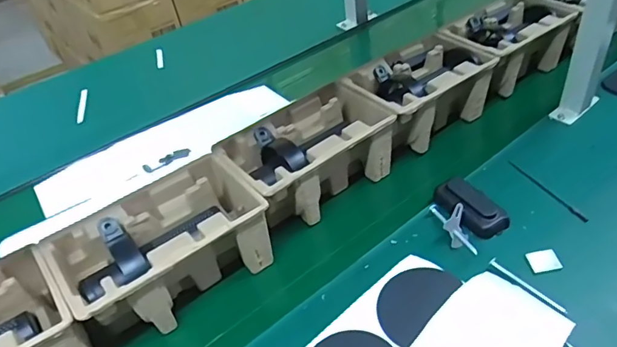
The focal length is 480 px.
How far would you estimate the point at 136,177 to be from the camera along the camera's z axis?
0.811m

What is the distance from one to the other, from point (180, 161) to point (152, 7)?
112.8 cm

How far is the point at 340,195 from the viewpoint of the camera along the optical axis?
724mm

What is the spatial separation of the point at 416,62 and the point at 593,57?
10.86 inches

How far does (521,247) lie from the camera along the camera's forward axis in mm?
585

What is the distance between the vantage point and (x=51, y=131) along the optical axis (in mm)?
1003

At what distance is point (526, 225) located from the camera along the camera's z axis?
616 mm

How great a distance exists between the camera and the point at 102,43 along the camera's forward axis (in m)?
1.802

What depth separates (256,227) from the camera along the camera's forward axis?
1.915ft

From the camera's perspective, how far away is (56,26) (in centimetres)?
240.6

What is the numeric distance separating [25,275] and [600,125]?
2.758ft

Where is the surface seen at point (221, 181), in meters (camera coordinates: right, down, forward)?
(-0.116, 0.011, 0.668)

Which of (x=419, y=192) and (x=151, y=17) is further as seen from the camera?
(x=151, y=17)

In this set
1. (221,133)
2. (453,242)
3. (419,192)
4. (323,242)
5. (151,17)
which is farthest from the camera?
(151,17)

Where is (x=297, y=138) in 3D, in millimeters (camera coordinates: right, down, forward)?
(-14, -50, 707)

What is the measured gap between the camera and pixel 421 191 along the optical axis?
2.580ft

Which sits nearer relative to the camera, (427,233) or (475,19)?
(427,233)

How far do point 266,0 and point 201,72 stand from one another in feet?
0.993

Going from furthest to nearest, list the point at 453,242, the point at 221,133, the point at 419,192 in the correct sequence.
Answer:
the point at 221,133
the point at 419,192
the point at 453,242

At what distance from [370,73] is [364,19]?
0.435 m

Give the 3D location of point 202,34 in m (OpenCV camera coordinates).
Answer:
(-0.247, -0.329, 1.195)

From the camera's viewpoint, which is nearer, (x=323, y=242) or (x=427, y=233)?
(x=427, y=233)

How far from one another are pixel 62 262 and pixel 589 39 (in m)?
0.793
